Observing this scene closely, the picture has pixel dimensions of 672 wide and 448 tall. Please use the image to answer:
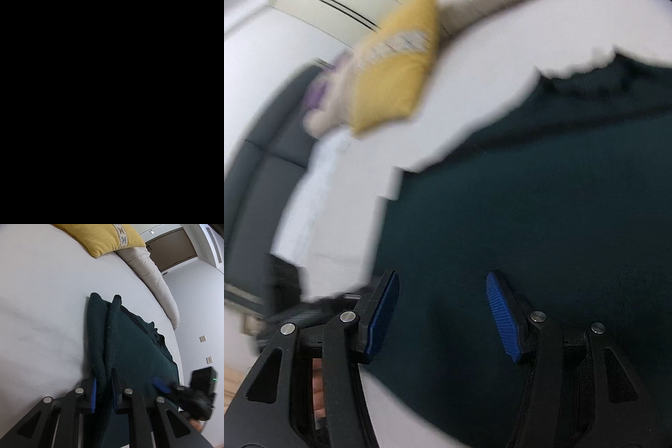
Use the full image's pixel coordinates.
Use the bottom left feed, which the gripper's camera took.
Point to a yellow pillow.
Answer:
[108,237]

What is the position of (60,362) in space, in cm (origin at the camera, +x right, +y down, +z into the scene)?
(-5.0, 2.6, 9.3)

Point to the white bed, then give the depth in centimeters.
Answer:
(25, 313), 7.8 centimeters

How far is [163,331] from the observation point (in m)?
0.484

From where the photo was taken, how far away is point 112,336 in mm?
140

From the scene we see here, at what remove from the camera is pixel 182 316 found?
4.872 ft

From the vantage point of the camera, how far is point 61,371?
8.9cm

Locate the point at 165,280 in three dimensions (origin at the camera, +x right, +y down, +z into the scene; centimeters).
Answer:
(130.5, -134.6, 205.4)

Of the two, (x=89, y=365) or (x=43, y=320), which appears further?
(x=89, y=365)

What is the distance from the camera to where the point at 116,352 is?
0.459 feet

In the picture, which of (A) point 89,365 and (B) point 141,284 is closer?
(A) point 89,365

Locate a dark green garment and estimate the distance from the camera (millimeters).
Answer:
[134,348], 175 millimeters

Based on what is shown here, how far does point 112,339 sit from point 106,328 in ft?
0.057

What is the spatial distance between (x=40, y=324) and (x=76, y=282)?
10.2cm

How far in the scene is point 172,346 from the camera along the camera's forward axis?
57.3cm

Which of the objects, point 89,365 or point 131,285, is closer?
point 89,365

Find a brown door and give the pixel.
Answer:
[171,248]

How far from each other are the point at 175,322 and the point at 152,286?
0.439m

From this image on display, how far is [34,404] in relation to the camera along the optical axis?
57 mm

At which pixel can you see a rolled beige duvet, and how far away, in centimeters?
(154, 281), 58.8 centimeters

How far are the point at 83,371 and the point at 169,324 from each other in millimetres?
833

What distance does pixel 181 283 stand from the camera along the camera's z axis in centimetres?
168.2
